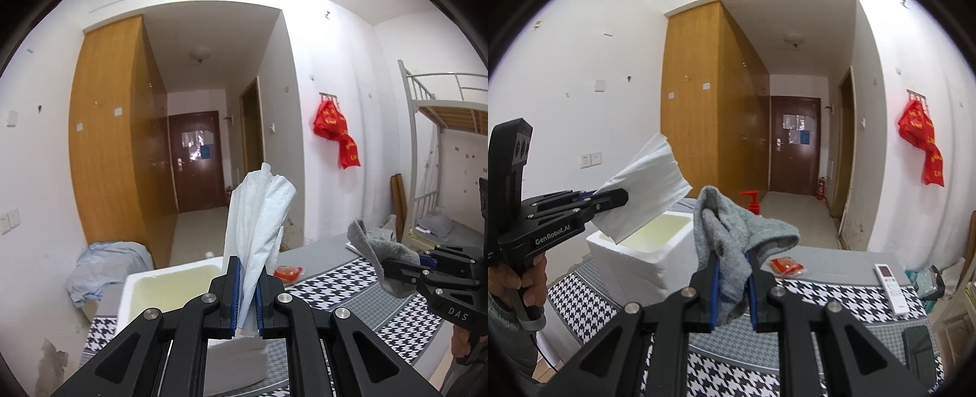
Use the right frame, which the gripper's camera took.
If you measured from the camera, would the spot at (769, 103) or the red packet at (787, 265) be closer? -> The red packet at (787, 265), I think.
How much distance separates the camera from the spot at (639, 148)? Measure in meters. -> 1.350m.
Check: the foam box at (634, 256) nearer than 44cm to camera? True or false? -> true
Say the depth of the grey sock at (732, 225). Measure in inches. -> The grey sock at (732, 225) sits about 4.9in away.
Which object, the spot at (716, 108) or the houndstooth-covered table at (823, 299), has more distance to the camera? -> The spot at (716, 108), it's more distant.
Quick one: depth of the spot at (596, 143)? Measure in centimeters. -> Looks like 96.5cm.
